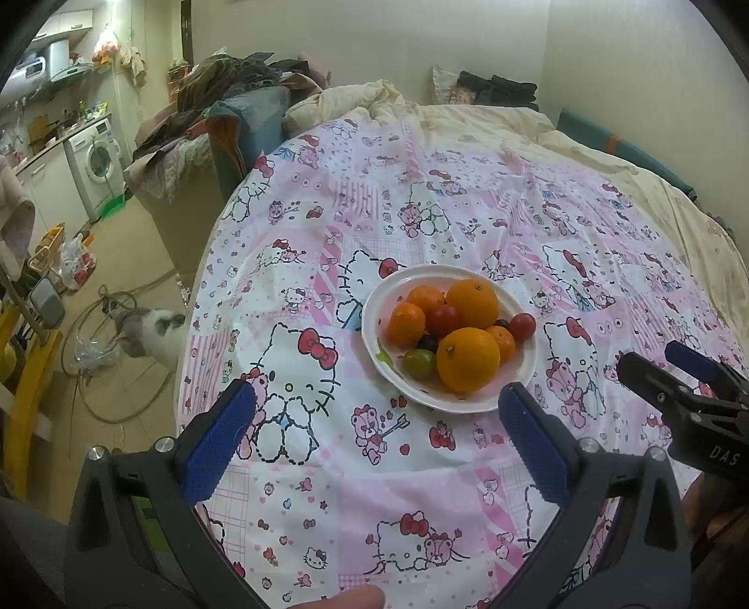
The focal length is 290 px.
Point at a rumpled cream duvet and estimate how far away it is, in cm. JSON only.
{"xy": [468, 117], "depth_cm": 106.9}
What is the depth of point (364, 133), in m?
0.652
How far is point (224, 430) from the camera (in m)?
0.079
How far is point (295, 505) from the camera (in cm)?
17.3
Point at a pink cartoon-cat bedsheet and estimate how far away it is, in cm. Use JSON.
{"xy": [327, 477], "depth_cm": 19.4}
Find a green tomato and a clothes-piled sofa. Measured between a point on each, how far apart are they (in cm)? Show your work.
Green tomato: at (418, 363), depth ≈ 27.1 cm
Clothes-piled sofa: at (233, 117), depth ≈ 34.5 cm
Difference across the image ≈ 43.6 cm
Depth difference = 34.5 − 27.1 = 7.4 cm
Straight-line distance = √(difference across the image² + depth difference²) = √(43.6² + 7.4²) = 44.2 cm
